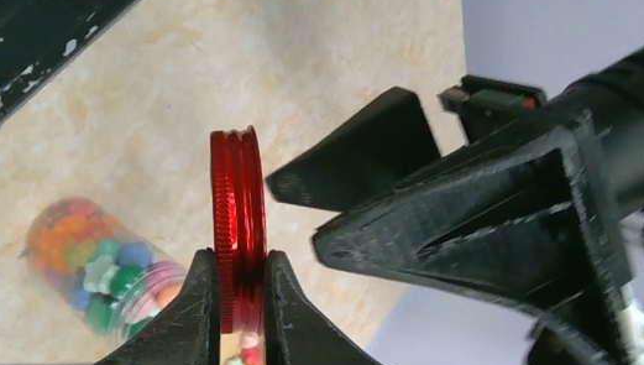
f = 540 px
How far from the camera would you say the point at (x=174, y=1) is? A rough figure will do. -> Roughly 367 millimetres
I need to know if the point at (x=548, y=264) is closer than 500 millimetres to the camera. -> Yes
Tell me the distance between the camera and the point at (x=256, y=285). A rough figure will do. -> Roughly 130 millimetres
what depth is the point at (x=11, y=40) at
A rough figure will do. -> Roughly 286 millimetres
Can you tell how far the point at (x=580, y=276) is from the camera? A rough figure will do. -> Roughly 188 millimetres
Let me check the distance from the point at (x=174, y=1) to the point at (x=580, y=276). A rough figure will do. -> Roughly 305 millimetres
